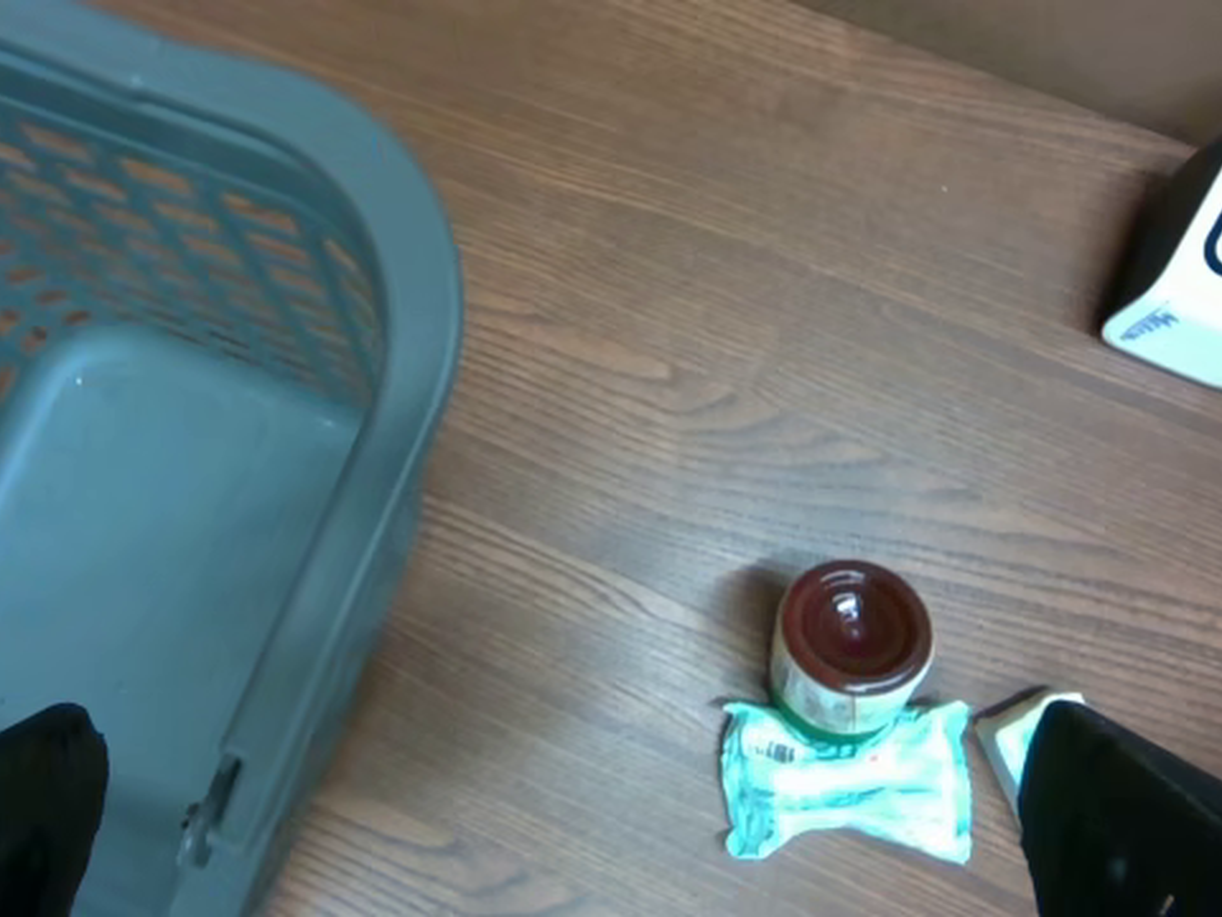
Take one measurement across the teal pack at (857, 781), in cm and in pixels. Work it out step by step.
True span ~ 11.9 cm
Edge pixels: (723, 780), (968, 783)
Apparent span = sqrt((968 - 723)**2 + (783 - 780)**2) = 245 px
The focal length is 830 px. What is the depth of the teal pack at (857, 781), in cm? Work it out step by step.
Distance = focal length * true span / apparent span = 830 * 11.9 / 245 = 40.3 cm
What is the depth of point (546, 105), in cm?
51.2
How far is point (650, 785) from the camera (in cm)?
43.9
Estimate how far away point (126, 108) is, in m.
0.21
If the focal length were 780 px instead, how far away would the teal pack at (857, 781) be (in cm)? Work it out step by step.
Distance = focal length * true span / apparent span = 780 * 11.9 / 245 = 37.9 cm
